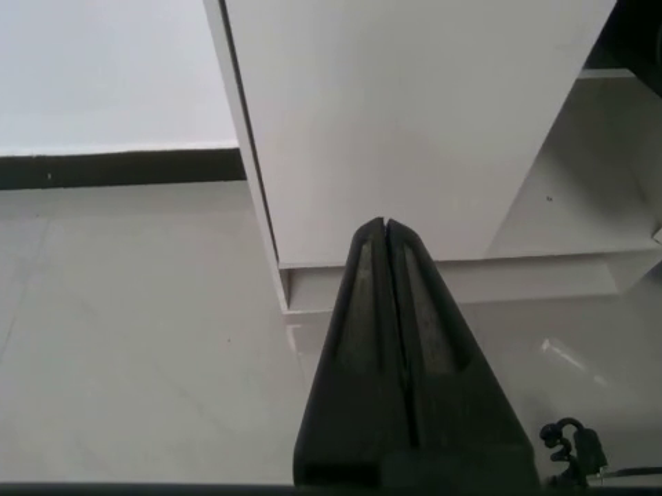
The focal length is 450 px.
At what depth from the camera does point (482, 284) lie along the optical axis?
687 millimetres

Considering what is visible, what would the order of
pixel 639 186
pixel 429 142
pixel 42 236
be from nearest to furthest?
pixel 429 142, pixel 639 186, pixel 42 236

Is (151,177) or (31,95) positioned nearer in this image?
(31,95)

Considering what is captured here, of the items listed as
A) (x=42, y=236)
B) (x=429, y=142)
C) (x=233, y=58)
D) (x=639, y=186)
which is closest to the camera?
(x=233, y=58)

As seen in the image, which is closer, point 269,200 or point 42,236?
point 269,200

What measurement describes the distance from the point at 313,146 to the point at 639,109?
19.44 inches

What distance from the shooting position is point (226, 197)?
0.797 metres

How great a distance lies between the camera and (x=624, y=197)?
0.603 metres

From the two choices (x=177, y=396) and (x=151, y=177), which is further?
(x=151, y=177)

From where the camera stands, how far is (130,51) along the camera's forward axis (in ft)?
2.051

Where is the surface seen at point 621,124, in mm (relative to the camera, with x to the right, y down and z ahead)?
(425, -181, 646)

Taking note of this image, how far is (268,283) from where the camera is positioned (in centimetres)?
71.4

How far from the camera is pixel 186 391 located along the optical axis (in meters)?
0.626

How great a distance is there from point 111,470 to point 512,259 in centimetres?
63.4

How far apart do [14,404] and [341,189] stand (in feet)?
1.784

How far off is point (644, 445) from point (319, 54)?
2.109 ft

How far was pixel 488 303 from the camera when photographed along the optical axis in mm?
694

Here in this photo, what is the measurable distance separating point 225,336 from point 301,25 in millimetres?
476

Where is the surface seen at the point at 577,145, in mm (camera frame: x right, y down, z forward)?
(361, -151, 651)

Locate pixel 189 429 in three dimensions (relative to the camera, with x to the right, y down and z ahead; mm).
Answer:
(-188, 240, 600)

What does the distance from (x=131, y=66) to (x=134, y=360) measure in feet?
1.362

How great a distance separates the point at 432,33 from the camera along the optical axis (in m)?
0.319

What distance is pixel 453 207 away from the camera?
0.479 m
